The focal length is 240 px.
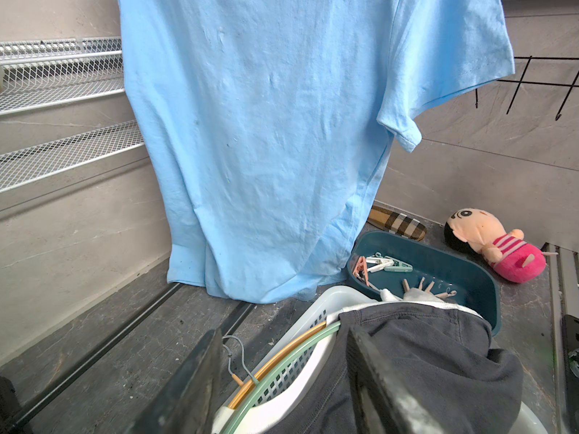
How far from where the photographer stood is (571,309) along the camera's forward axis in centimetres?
47.5

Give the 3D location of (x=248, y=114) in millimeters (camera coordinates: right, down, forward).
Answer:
(-60, -140, 346)

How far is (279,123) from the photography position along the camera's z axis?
1.138 feet

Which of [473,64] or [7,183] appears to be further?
[7,183]

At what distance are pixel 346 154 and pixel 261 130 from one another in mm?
128

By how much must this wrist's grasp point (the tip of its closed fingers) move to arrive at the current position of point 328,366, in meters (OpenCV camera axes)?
(0.048, 0.119, 0.199)

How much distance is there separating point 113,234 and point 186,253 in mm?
163

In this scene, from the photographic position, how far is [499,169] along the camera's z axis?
609 millimetres

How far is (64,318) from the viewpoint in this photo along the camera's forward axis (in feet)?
1.56

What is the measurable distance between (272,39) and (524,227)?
29.04 inches

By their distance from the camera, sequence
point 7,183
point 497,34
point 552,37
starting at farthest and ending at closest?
point 552,37, point 7,183, point 497,34

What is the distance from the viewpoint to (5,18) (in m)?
0.30

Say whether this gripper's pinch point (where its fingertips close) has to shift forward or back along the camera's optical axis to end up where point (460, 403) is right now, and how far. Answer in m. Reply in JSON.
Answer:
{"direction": "forward", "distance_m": 0.147}

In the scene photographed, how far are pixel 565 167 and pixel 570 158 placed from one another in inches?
0.80

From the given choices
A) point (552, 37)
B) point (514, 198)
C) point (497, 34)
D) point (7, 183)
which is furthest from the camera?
point (514, 198)

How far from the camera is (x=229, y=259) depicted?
466 millimetres

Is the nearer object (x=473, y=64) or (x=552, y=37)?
(x=473, y=64)

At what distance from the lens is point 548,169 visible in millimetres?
554

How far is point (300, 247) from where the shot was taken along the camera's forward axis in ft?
1.42

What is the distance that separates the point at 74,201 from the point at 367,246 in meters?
0.59

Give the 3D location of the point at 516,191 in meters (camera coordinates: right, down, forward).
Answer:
(0.556, -0.060, 0.606)

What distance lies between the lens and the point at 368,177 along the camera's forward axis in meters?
0.36

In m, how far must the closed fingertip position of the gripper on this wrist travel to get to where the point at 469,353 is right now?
0.26

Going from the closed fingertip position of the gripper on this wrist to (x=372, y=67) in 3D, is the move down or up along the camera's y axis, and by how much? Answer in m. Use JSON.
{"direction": "up", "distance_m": 0.214}

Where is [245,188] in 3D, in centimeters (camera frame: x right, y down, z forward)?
(-7.5, -4.6, 40.5)

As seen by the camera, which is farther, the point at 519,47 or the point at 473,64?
the point at 519,47

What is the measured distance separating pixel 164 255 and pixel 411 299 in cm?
56.0
